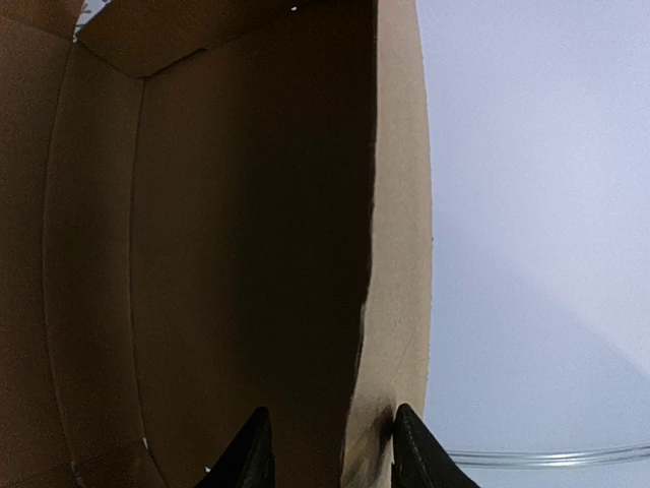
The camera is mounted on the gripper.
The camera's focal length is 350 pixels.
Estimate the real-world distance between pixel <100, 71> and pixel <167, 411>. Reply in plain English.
Straight line: 21.1 cm.
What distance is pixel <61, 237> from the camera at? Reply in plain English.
I'd say 15.2 cm.
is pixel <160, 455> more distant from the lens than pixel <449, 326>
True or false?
false
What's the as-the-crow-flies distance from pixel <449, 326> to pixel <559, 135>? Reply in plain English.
Straight line: 45.2 cm.
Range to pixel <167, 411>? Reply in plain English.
Estimated at 17.9 cm.
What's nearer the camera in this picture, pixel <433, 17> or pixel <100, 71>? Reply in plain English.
Pixel <100, 71> is closest.
